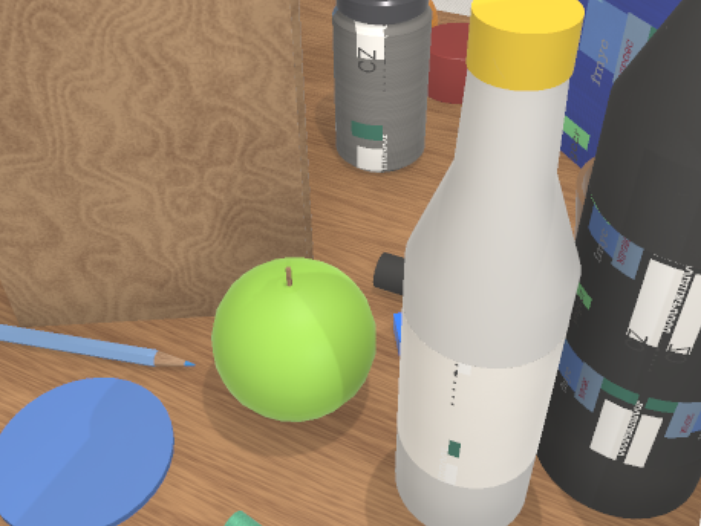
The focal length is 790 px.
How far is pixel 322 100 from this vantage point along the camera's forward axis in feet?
2.001

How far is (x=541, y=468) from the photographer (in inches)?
14.76

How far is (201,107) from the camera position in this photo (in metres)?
0.352

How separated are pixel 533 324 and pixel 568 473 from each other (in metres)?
0.127

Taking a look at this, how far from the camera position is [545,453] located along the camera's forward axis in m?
0.369

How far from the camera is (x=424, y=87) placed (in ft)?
1.666

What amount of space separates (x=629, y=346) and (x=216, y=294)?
0.743 ft

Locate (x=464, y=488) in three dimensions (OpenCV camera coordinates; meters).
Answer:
(0.046, 0.090, 0.324)

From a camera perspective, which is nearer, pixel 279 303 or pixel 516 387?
pixel 516 387

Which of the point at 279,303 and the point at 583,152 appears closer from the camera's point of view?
the point at 279,303

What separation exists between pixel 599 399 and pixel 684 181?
0.110m

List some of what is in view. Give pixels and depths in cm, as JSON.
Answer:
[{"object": "jar", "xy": [381, 66], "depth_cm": 47.8}, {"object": "bottle", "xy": [490, 274], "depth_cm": 24.9}, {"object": "coaster", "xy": [80, 459], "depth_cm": 37.5}, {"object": "pencil", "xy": [68, 343], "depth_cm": 42.1}]

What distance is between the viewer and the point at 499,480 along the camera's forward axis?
322 mm

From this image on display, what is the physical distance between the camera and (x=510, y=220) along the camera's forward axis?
0.792ft

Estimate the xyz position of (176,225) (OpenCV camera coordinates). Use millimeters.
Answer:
(-88, -19, 398)

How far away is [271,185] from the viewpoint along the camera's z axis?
0.385 m

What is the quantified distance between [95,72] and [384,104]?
0.685 ft
